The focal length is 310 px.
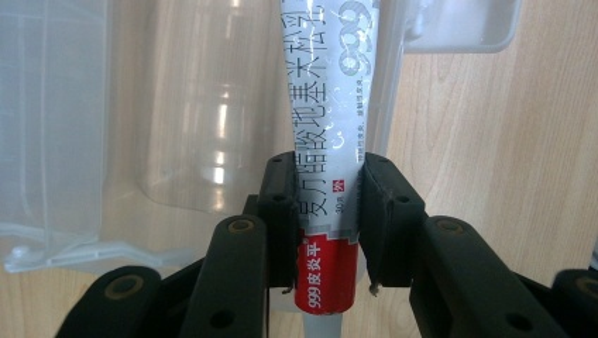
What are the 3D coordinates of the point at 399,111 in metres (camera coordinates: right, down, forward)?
(0.074, -0.042, 0.225)

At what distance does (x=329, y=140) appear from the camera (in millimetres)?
79

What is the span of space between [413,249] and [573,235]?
0.230m

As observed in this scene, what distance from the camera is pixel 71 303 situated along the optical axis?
288mm

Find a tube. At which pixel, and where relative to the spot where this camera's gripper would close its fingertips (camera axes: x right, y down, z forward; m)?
(329,141), offset (-0.002, -0.015, -0.034)

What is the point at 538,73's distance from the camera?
0.690 feet

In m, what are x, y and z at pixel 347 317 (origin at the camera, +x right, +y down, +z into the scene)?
(0.040, 0.124, 0.254)

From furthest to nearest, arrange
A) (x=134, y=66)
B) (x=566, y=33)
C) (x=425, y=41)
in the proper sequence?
(x=134, y=66) > (x=566, y=33) > (x=425, y=41)

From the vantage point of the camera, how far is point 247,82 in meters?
0.236

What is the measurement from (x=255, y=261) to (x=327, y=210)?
29 millimetres

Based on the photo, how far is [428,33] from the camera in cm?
12.8

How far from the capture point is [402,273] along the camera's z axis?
7.7cm

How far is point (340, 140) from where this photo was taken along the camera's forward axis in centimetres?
7.9

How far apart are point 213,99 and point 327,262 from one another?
0.191m

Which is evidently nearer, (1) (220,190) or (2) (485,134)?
(2) (485,134)

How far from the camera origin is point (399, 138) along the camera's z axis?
0.748 feet

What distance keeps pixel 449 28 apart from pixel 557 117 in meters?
0.148

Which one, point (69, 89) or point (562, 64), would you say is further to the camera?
point (69, 89)
